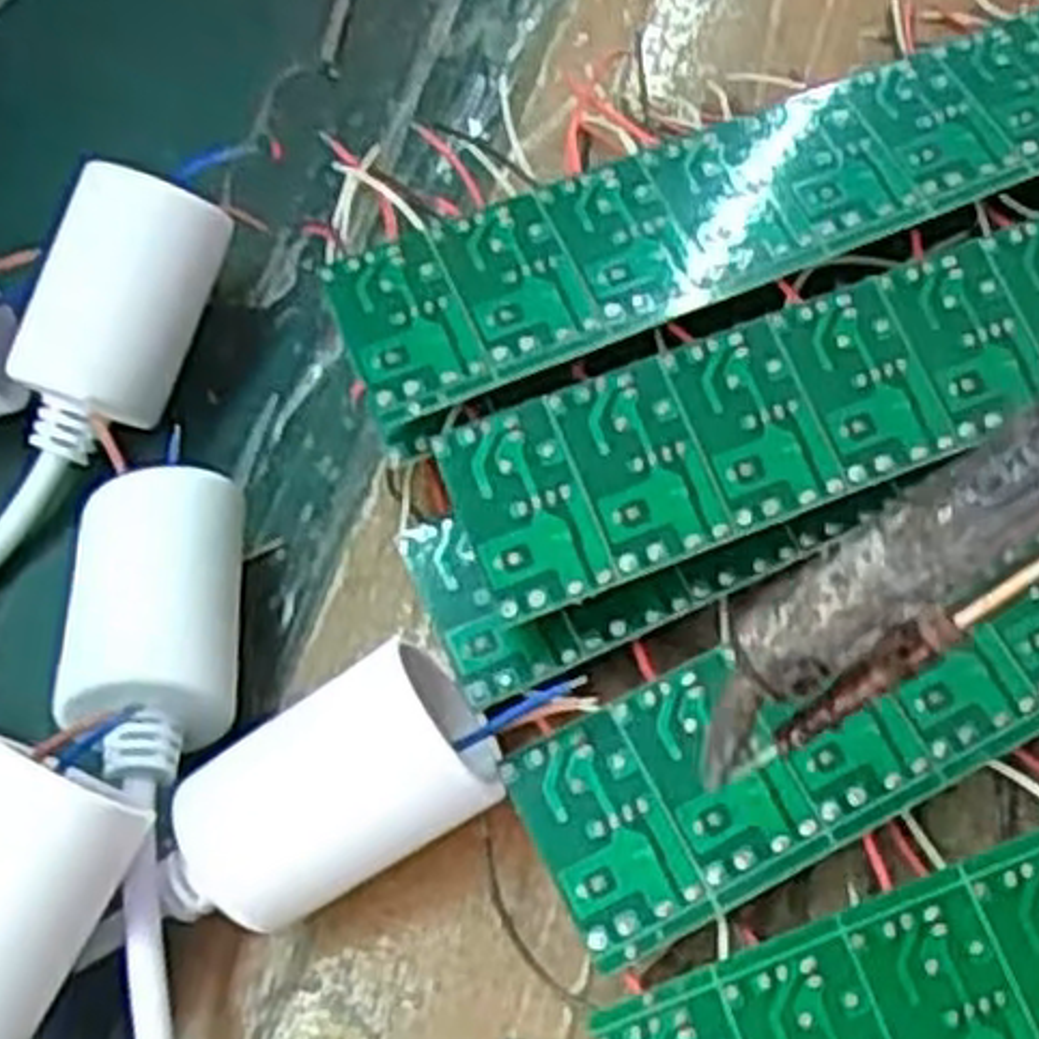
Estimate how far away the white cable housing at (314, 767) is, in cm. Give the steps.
Opposite edges: (171, 904), (468, 705)
True size ≈ 5.7 cm
Size in pixels = √((468 − 171)² + (904 − 705)²) = 358 px
Focal length ≈ 1460 px
Distance from the camera = focal length × true size ÷ size in pixels = 1460 × 5.7 ÷ 358 = 23.2 cm
